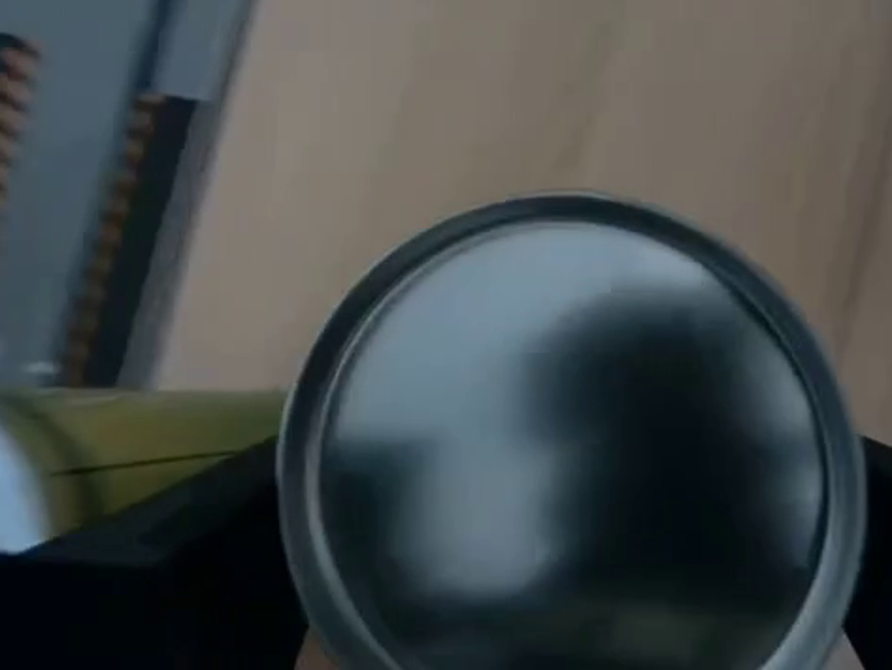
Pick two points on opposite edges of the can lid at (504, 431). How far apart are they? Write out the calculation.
Physical span ≈ 6.6 cm
Edges: (283, 431), (851, 431)
Span in pixels = 851 − 283 = 568 px
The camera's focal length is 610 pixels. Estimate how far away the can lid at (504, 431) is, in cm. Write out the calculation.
Distance = focal length × physical span ÷ span in pixels = 610 × 6.6 ÷ 568 = 7.1 cm
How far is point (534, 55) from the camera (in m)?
0.18
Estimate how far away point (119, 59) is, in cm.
137.8
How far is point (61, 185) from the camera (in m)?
1.37
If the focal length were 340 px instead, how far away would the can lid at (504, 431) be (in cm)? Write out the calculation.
Distance = focal length × physical span ÷ span in pixels = 340 × 6.6 ÷ 568 = 4.0 cm
